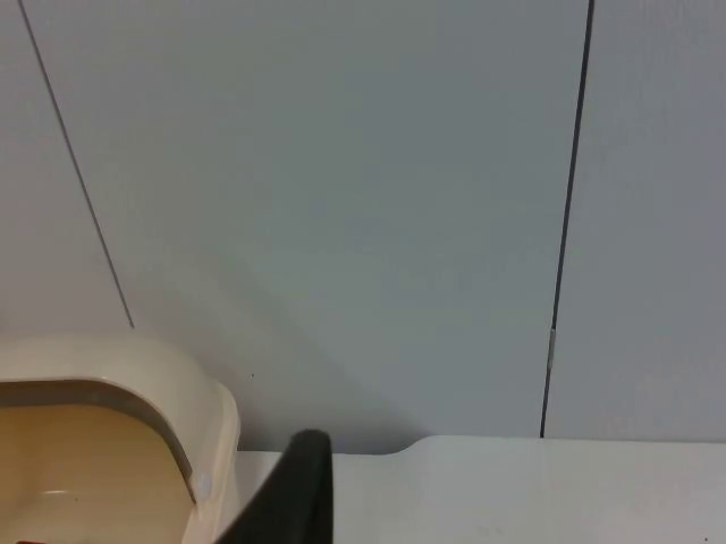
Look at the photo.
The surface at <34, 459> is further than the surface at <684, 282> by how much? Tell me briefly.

Close to 9.0 cm.

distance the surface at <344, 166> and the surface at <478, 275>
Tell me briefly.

Straight line: 15.1 cm.

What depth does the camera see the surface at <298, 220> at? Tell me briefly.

Approximately 57.5 cm.

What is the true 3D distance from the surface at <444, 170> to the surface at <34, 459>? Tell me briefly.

Close to 47.3 cm.

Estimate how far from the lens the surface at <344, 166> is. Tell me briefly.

Depth: 53.8 cm.

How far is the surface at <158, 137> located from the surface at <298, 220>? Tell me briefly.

Just about 12.6 cm.

